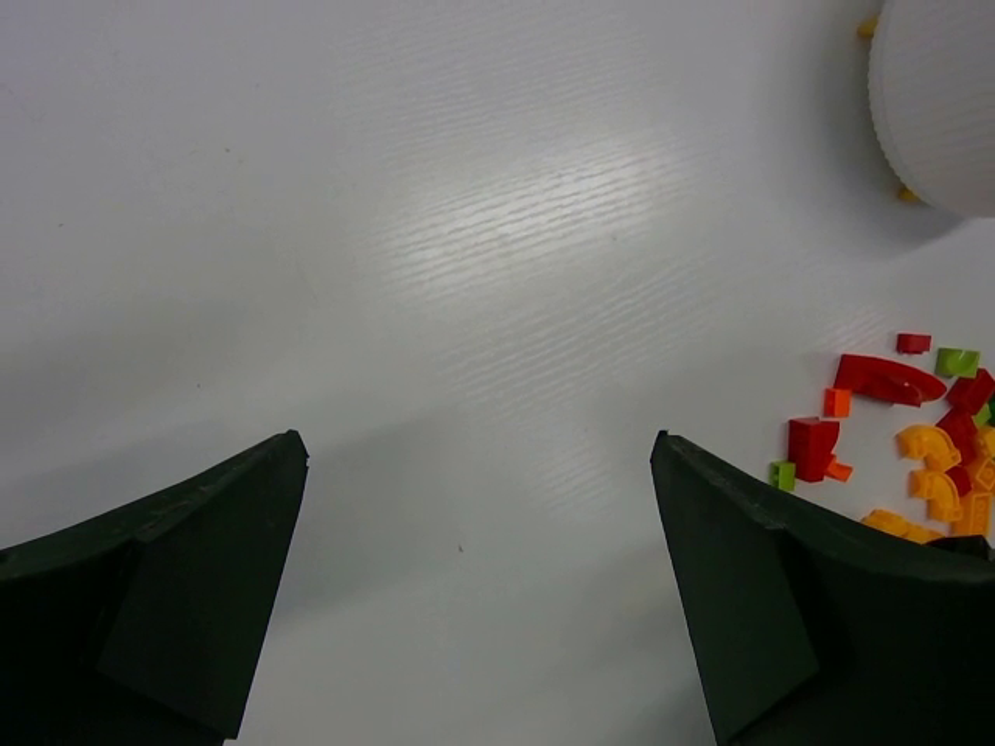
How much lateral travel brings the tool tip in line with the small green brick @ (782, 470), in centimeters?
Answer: I'd say 15.6 centimeters right.
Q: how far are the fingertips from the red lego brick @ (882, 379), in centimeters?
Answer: The fingertips are 27.2 centimeters from the red lego brick @ (882, 379).
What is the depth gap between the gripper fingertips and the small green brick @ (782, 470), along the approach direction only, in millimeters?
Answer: 85 millimeters ahead.
